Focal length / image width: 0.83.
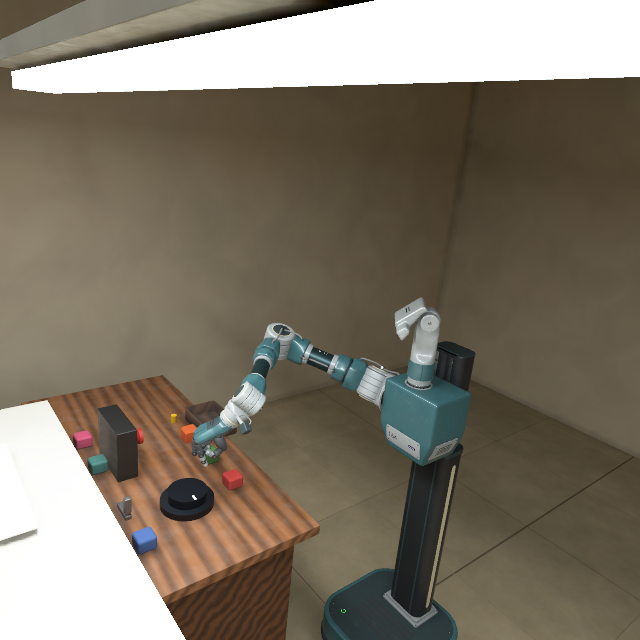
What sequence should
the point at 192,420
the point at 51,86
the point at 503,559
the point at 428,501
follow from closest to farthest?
the point at 51,86
the point at 428,501
the point at 192,420
the point at 503,559

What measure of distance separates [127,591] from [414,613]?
1.115 metres

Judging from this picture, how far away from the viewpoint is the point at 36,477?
150.2cm

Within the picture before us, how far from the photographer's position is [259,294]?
351.0cm

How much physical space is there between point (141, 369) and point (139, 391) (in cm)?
108.2

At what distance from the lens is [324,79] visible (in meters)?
0.516

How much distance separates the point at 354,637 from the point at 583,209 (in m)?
3.084

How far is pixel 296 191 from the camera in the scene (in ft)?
11.293

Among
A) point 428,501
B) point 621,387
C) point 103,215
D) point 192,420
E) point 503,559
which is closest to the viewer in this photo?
point 428,501

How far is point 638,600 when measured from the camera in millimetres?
2382

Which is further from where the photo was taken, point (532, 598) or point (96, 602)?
point (532, 598)

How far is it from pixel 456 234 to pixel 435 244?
0.207 metres

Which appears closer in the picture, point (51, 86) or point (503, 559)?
point (51, 86)

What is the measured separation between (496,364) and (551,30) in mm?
4298

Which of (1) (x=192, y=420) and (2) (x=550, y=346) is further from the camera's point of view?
(2) (x=550, y=346)

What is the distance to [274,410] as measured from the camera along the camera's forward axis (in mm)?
3733

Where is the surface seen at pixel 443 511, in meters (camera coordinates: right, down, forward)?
(0.403, 0.624, 1.744)

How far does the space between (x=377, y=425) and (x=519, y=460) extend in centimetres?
92.9

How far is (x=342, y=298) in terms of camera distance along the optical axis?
13.071 feet

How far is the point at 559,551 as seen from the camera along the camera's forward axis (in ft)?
8.651

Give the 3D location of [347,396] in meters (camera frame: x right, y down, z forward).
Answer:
(0.208, 0.578, 4.043)

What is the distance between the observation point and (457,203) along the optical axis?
14.570 feet

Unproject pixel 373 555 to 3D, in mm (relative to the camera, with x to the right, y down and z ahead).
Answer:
(250, 1099, 2496)
